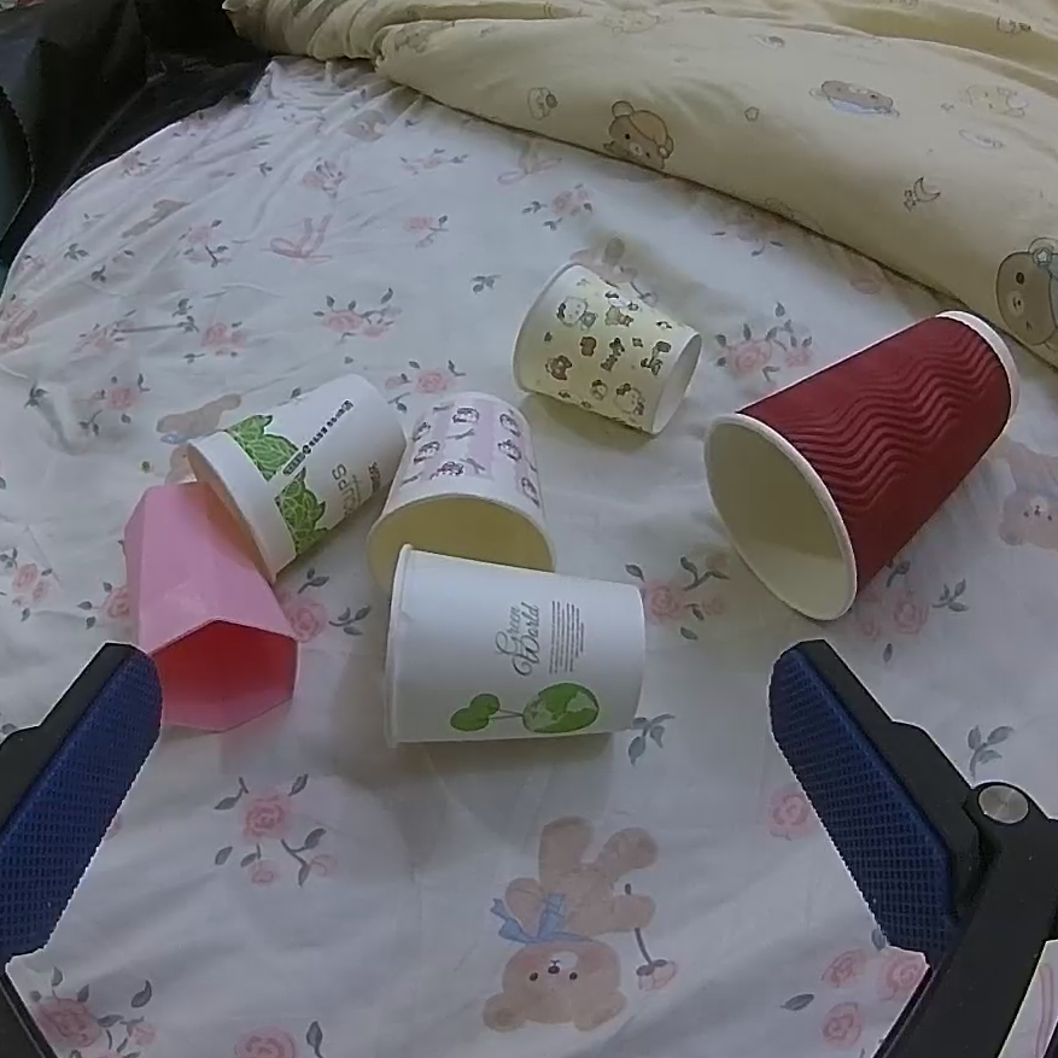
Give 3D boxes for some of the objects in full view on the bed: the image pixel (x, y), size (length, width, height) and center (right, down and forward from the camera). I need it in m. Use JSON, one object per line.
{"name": "red paper cup", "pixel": [818, 484], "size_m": [0.123, 0.077, 0.079], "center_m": [0.142, -0.025, 0.275]}
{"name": "white paper cup", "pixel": [477, 650], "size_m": [0.078, 0.051, 0.067], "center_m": [-0.001, 0.049, 0.244]}
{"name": "white paper cup", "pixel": [585, 340], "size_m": [0.076, 0.046, 0.057], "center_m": [0.037, -0.072, 0.334]}

